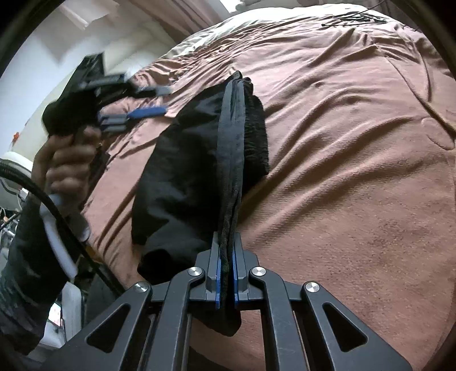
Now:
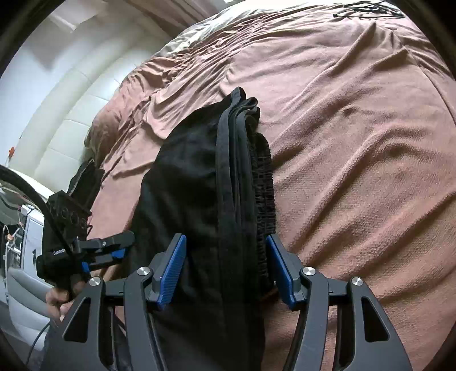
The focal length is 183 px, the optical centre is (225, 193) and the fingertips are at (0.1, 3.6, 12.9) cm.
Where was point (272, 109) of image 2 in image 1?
[265, 88]
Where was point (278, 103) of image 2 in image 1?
[269, 85]
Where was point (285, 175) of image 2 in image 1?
[273, 119]
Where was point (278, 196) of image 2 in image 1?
[268, 129]
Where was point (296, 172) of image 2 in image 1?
[280, 116]
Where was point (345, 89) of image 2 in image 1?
[318, 72]
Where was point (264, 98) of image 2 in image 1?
[259, 83]
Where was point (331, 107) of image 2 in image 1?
[306, 82]
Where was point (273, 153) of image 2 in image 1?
[264, 107]
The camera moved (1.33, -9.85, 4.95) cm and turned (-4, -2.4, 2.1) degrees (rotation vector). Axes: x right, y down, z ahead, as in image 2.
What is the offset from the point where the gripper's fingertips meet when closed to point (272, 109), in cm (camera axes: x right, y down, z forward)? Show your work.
Same point in image 1: (265, 88)
Lens distortion: too large to triangulate
Depth ≈ 20.6 cm
Right of the camera ≈ 6.0 cm
Down from the camera ≈ -10.5 cm
Offset = (right, down, depth) - fingertips = (6.0, -10.5, 20.6) - (0.1, 3.6, 12.9) = (5.9, -14.1, 7.7) cm
Is that point where the fingertips would close? no
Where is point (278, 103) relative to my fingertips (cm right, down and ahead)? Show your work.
Same point in image 1: (269, 85)
Lens distortion: too large to triangulate
Depth ≈ 20.6 cm
Right of the camera ≈ 6.8 cm
Down from the camera ≈ -11.5 cm
Offset = (right, down, depth) - fingertips = (6.8, -11.5, 20.6) - (0.1, 3.6, 12.9) = (6.7, -15.1, 7.7) cm
Is that point where the fingertips would close? no
